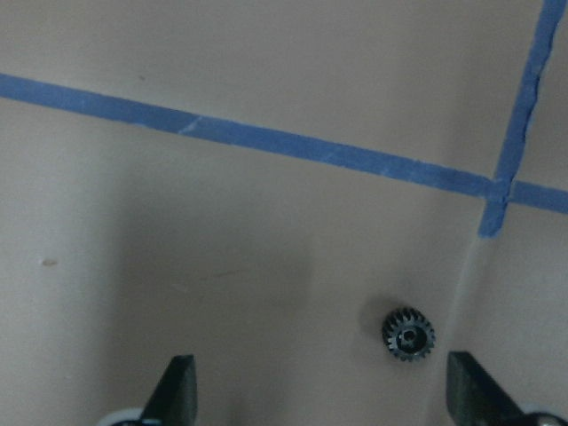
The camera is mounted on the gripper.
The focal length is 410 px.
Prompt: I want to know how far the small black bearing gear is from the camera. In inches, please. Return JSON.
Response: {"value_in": 7.4}

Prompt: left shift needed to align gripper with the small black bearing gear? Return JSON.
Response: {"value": false}

